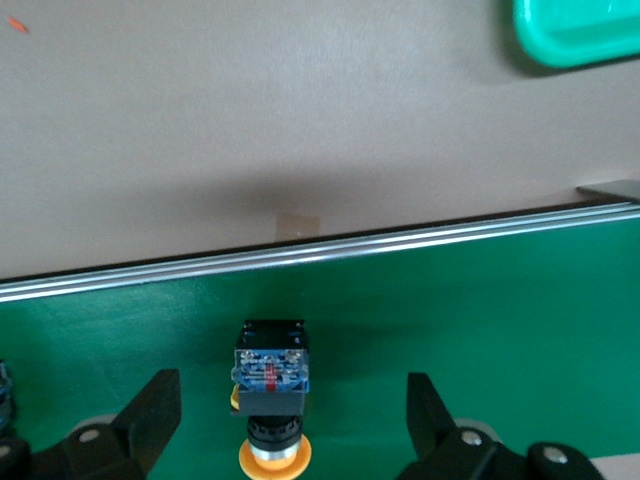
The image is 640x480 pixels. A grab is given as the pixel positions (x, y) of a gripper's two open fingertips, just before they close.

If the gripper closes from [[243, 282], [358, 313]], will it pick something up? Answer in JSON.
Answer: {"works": false, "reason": "misses"}

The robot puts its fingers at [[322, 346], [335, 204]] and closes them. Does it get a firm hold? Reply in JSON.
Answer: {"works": false, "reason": "finger_hits_object"}

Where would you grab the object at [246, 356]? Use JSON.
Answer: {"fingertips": [[218, 352], [329, 374]]}

